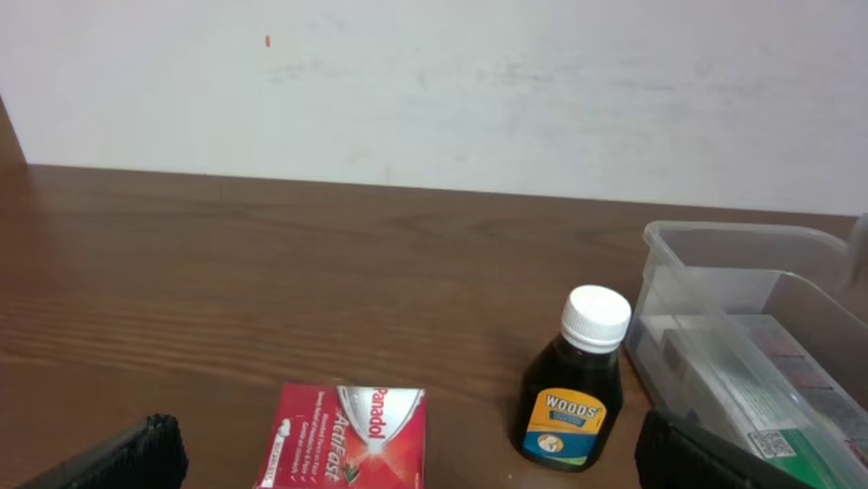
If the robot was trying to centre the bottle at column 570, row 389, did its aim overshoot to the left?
yes
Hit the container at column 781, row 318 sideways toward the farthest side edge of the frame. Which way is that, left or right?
left
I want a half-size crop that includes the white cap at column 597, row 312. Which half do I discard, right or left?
left
